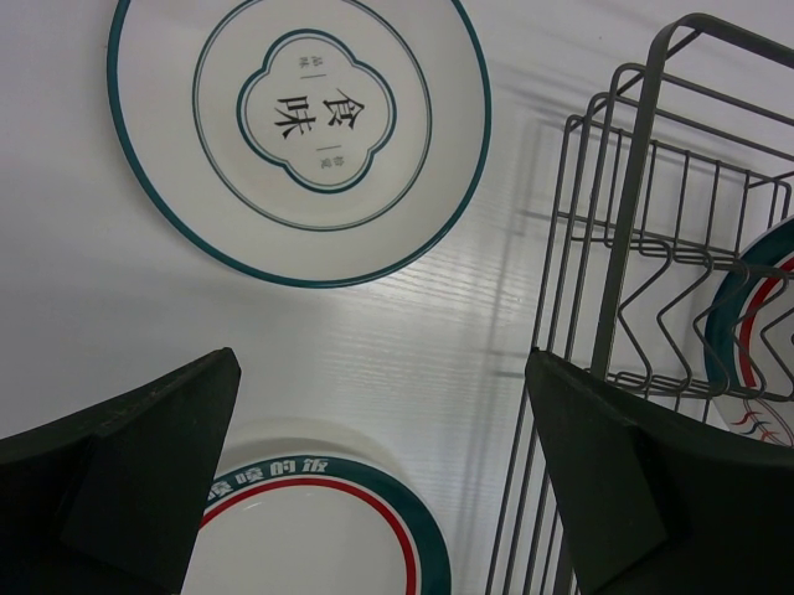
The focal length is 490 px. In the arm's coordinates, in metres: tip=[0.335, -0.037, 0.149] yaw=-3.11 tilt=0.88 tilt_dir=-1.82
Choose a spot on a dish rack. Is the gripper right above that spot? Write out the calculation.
Dish rack: pixel (615, 265)
Spot straight below the gripper: (310, 322)
Gap right in the image: about 0.122 m
Gap up in the image: about 0.030 m
Image right, in the arm's axes = (cos(yaw), sin(yaw)) = (cos(-3.11), sin(-3.11)) = (-1.000, -0.032)
Image up, in the arm's axes = (-sin(yaw), cos(yaw)) = (0.032, -1.000)
Move = gap right * image right + gap up * image up = 0.122 * (-1.000, -0.032) + 0.030 * (0.032, -1.000) = (-0.121, -0.034) m
Goal = tip + move = (0.335, -0.037) + (-0.121, -0.034) = (0.214, -0.071) m
Distance to move = sqrt((-0.121)^2 + (-0.034)^2) = 0.126 m
Lined up (within 0.02 m)? 0.126 >= 0.02, so no
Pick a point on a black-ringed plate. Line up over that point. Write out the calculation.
Black-ringed plate: pixel (298, 123)
Spot straight below the gripper: (310, 322)
Gap right in the image: about -0.006 m
Gap up in the image: about 0.111 m
Image right, in the arm's axes = (cos(yaw), sin(yaw)) = (cos(-3.11), sin(-3.11)) = (-1.000, -0.032)
Image up, in the arm's axes = (-sin(yaw), cos(yaw)) = (0.032, -1.000)
Move = gap right * image right + gap up * image up = -0.006 * (-1.000, -0.032) + 0.111 * (0.032, -1.000) = (0.010, -0.111) m
Goal = tip + move = (0.335, -0.037) + (0.010, -0.111) = (0.345, -0.148) m
Distance to move = sqrt(0.010^2 + (-0.111)^2) = 0.111 m
Lined up to begin with (within 0.02 m)? 0.111 >= 0.02, so no
